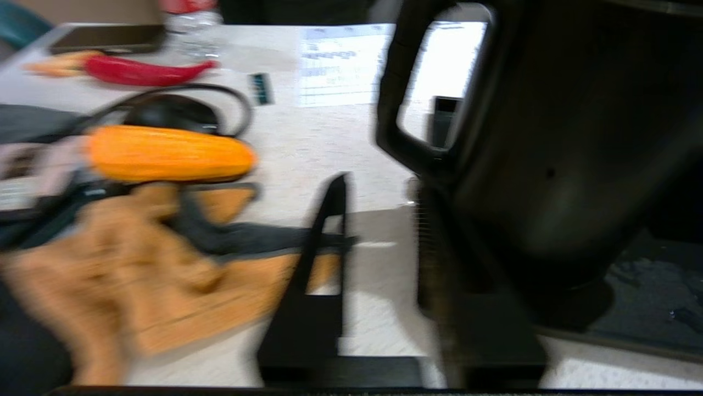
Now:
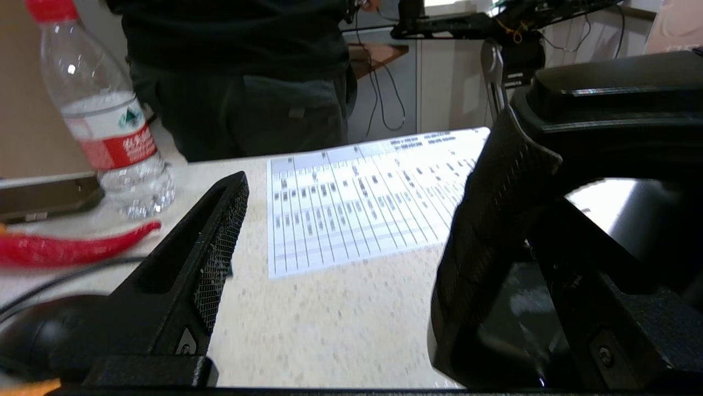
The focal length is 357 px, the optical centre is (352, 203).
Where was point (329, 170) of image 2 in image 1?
[353, 41]
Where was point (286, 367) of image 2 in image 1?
[305, 154]
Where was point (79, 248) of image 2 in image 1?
[159, 73]
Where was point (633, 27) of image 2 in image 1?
out of view
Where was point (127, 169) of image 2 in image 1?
[192, 15]
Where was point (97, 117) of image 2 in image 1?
out of view
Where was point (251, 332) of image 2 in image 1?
[284, 135]
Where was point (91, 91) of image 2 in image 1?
out of view
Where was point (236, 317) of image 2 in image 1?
[274, 127]
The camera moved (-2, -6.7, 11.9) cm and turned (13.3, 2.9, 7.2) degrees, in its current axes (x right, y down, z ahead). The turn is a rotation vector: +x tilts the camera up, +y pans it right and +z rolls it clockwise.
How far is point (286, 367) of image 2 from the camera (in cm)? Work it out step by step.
In image 1: (305, 154)
Lens distortion: small
Without the rotation = (305, 154) rotated by (-13.3, -2.9, -7.2) degrees = (286, 244)
Parallax in y = 244 − 367 = -123 px
Pixels from centre = 244 − 203 = 41 px
Depth = (focal length × move down − pixels from centre × move ahead) ÷ parallax = (357 × (-6.7) − 41 × 11.9) ÷ (-123) = (-2391.9 − 487.9) ÷ (-123) = -2879.8 ÷ (-123) = 23.4 cm
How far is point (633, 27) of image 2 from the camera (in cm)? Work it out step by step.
In image 1: out of view, so can't triangulate
Depth by eye ≈ 131.1 cm
